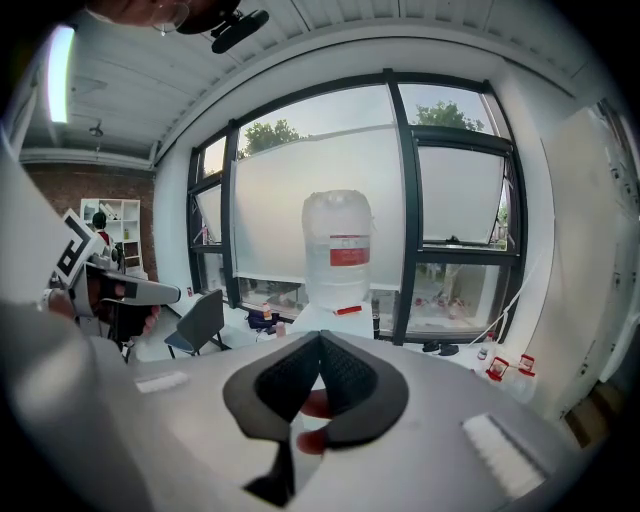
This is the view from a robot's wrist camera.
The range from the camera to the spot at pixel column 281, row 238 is 128.9 cm.
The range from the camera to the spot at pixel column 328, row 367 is 9.1 cm.
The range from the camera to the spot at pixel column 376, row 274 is 103.6 cm.
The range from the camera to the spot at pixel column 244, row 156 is 135.4 cm.
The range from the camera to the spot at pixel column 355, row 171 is 99.7 cm.
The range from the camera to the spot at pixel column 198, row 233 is 182.0 cm.
